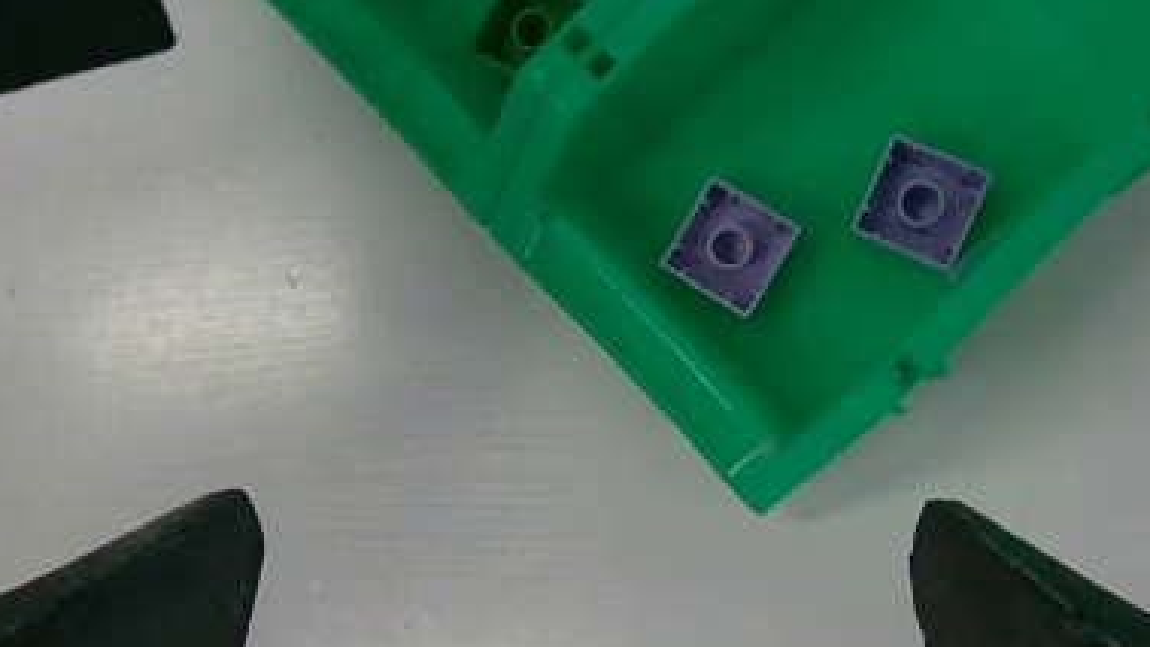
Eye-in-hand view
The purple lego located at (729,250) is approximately 3.1 cm in width.
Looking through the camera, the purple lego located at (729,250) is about 36.4 cm away.
